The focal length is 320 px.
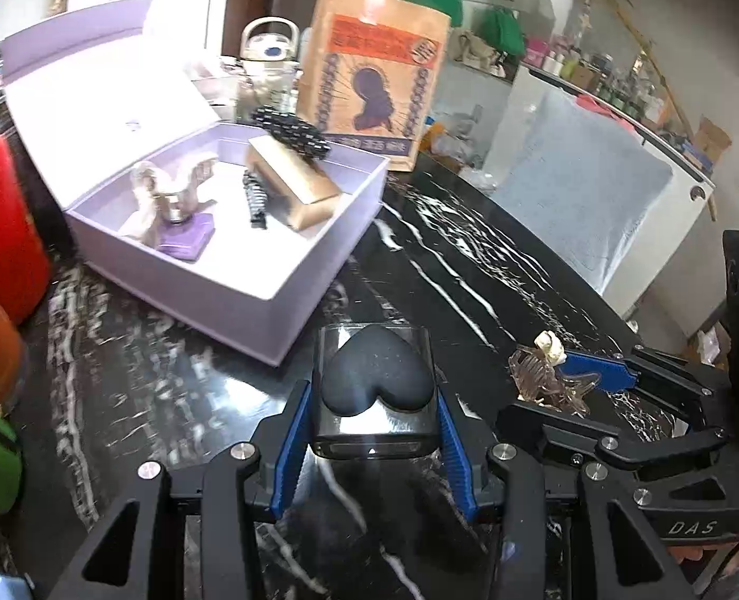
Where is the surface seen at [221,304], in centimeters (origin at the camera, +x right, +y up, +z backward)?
(-8.3, -0.2, -16.8)

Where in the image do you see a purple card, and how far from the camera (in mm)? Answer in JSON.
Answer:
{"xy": [187, 240], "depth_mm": 228}

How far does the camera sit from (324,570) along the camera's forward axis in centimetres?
11.7

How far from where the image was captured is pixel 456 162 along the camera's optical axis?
69.80 inches

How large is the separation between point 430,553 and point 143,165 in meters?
0.353

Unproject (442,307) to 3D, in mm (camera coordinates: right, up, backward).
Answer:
(58, -6, -256)

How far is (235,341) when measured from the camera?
189 mm

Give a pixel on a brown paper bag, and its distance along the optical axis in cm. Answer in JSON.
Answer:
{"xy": [377, 77], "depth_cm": 31.0}

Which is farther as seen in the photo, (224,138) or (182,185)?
(224,138)

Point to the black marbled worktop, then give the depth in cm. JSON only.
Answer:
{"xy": [477, 277], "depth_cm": 29.2}

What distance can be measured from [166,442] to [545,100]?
1049 mm

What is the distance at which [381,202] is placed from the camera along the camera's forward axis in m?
0.351

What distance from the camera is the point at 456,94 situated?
1.963 m

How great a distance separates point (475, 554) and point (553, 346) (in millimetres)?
122

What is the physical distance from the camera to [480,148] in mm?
1956

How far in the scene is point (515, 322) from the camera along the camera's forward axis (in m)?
0.260

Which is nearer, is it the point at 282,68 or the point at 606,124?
the point at 282,68

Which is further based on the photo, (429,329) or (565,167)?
(565,167)

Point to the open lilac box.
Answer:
(266, 287)

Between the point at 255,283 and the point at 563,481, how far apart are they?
22.5 cm

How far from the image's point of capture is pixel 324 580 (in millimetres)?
113

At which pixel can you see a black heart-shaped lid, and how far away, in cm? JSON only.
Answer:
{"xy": [375, 390], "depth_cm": 9.6}

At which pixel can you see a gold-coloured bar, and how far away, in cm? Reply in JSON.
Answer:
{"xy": [293, 187], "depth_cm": 25.6}
